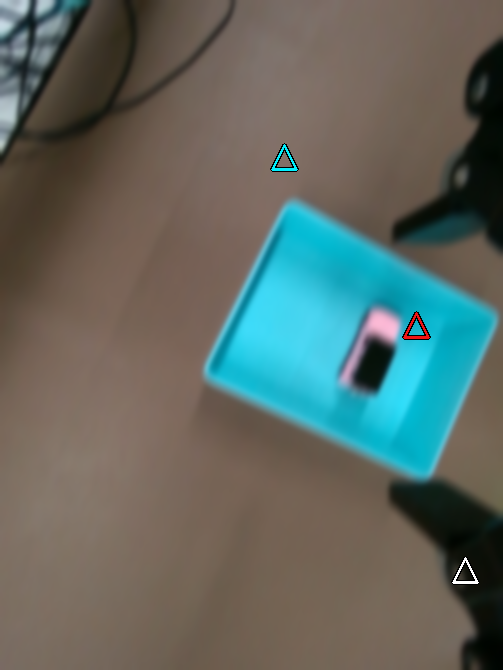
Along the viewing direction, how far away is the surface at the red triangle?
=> ~58.7 centimetres.
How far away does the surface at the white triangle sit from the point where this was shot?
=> ~10.3 centimetres.
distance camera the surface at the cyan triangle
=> ~55.7 centimetres.
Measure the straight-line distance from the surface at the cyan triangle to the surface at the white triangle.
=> ~54.5 centimetres.
